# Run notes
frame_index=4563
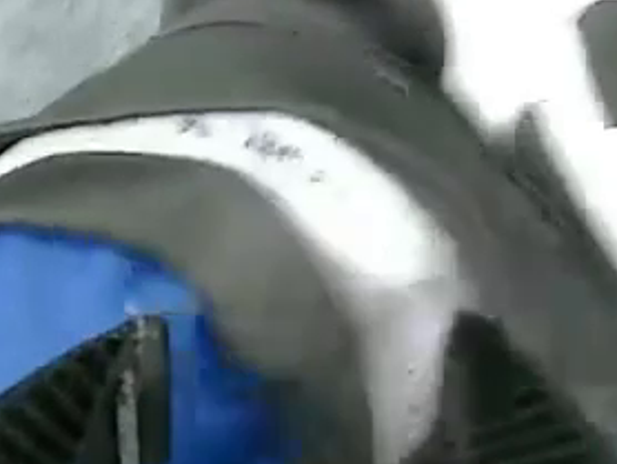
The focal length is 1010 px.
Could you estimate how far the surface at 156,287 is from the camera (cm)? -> Approx. 13.0 centimeters.
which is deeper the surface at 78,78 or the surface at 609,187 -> The surface at 609,187.
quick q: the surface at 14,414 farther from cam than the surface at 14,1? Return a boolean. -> False
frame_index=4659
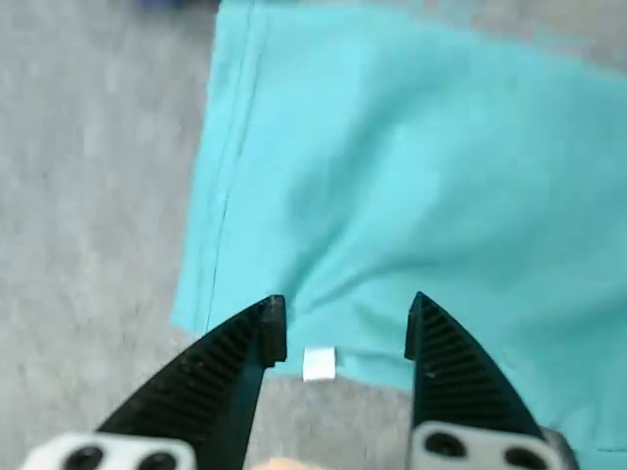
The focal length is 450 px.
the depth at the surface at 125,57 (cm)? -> Approx. 18.2 centimeters.
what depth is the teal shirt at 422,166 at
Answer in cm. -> Approx. 18.5 centimeters.
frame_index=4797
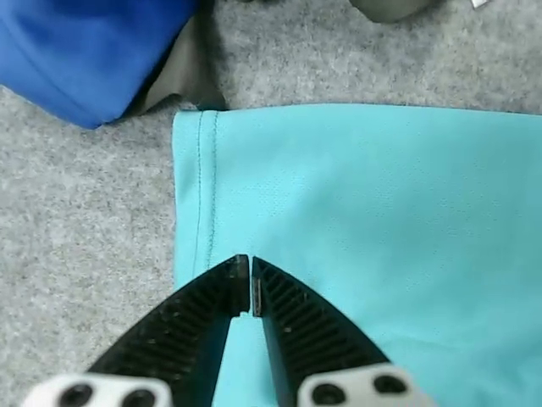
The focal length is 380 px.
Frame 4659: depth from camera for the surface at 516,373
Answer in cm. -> Approx. 19.5 centimeters.
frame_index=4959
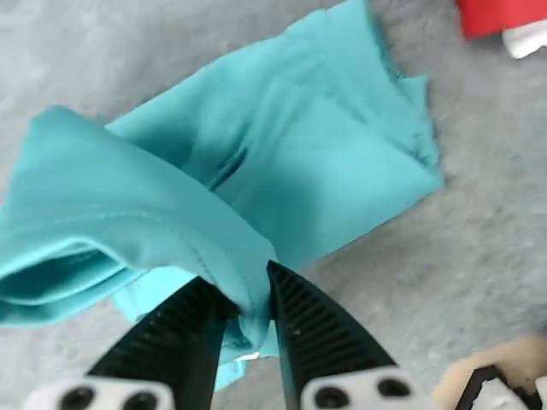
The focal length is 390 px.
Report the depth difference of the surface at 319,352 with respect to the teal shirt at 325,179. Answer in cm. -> Approx. -11.2 centimeters.
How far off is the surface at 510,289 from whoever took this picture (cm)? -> Approx. 23.1 centimeters.
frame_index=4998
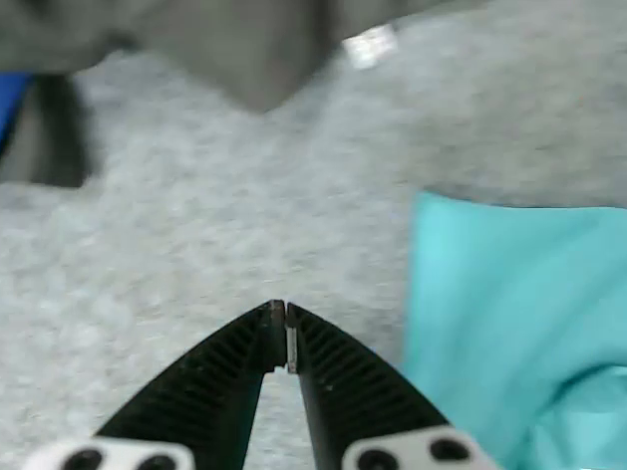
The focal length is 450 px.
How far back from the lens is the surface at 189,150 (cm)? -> Approx. 18.6 centimeters.
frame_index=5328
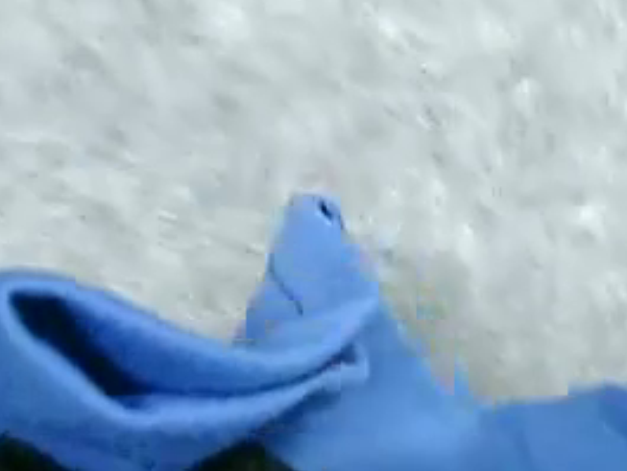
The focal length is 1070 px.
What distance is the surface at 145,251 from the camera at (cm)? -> Approx. 21.1 centimeters.
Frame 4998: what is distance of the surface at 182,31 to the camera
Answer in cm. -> Approx. 13.2 centimeters.
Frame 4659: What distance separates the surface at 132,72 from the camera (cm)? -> Approx. 18.3 centimeters.
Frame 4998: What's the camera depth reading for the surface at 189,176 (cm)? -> Approx. 19.0 centimeters.
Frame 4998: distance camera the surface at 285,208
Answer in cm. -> Approx. 19.6 centimeters.
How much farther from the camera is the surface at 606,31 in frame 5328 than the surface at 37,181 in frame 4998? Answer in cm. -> 7.1 centimeters.
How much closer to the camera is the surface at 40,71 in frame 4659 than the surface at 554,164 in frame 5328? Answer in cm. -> 4.8 centimeters.
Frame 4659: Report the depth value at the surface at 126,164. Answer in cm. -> Approx. 18.9 centimeters.
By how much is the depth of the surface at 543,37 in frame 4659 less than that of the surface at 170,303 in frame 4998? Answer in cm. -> 3.6 centimeters.
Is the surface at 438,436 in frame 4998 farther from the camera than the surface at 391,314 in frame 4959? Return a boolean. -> False
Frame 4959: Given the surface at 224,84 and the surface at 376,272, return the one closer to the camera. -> The surface at 224,84.
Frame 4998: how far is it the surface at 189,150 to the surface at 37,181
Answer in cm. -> Approx. 5.7 centimeters.
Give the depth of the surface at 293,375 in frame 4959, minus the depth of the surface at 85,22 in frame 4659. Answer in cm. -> -9.8 centimeters.
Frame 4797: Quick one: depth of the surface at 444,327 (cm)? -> Approx. 16.5 centimeters.
